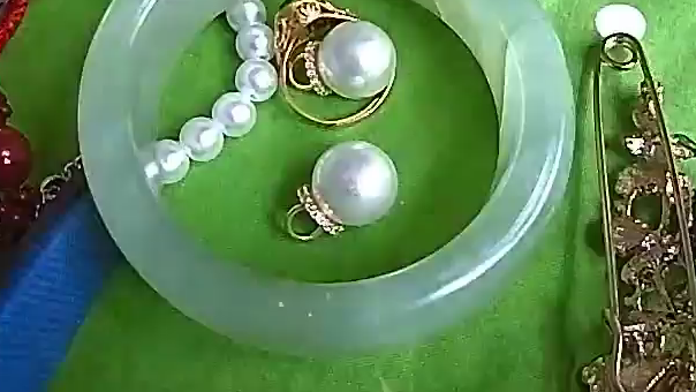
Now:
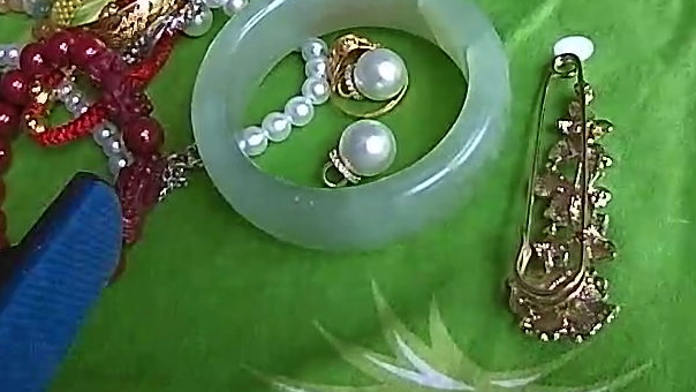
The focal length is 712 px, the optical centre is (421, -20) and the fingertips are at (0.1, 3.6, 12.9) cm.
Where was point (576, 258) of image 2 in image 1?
[675, 340]
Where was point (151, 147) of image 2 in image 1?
[15, 175]
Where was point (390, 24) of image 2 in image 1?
out of view
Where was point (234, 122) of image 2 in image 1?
[142, 138]
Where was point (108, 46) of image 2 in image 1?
out of view
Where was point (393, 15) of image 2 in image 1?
out of view
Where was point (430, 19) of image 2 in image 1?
out of view
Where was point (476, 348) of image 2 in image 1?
out of view
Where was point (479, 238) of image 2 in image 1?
[535, 315]
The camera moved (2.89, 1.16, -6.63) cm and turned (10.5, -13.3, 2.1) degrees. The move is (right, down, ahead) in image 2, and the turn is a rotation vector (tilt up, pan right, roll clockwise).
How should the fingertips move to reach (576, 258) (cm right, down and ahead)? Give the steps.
Match in image 1: (675, 340)
Lens distortion: noticeable, but triangulation still works here
Corrected for the turn = (675, 340) rotated by (-10.5, 13.3, -2.1) degrees = (955, 574)
Shift in x = 955 - 576 = 379 px
Pixels from centre = 955 - 421 = 534 px
Depth = (focal length · move right - pixels from centre · move ahead) / shift = (712 · 2.89 - 534 · (-6.63)) / 379 = (2057.68 - (-3540.42)) / 379 = 5598.1 / 379 = 14.8 cm
Right of the camera ≈ 3.5 cm
Down from the camera ≈ 6.2 cm
From the fingertips = (right, down, depth) - fingertips = (3.5, 6.2, 14.8) - (0.1, 3.6, 12.9) = (3.4, 2.6, 1.9) cm
Between the fingers? no
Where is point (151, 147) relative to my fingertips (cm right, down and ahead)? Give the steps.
Match in image 1: (15, 175)
Lens distortion: noticeable, but triangulation still works here
Corrected for the turn = (15, 175) rotated by (-10.5, 13.3, -2.1) degrees = (202, 309)
Shift in y = 309 - 147 = 162 px
Pixels from centre = 309 - (-20) = 329 px
Depth = (focal length · move down - pixels from centre · move ahead) / shift = (712 · 1.16 - 329 · (-6.63)) / 162 = (825.92 - (-2181.27)) / 162 = 3007.19 / 162 = 18.6 cm
Right of the camera ≈ -7.6 cm
Down from the camera ≈ 4.7 cm
From the fingertips = (right, down, depth) - fingertips = (-7.6, 4.7, 18.6) - (0.1, 3.6, 12.9) = (-7.7, 1.1, 5.7) cm
Between the fingers? no
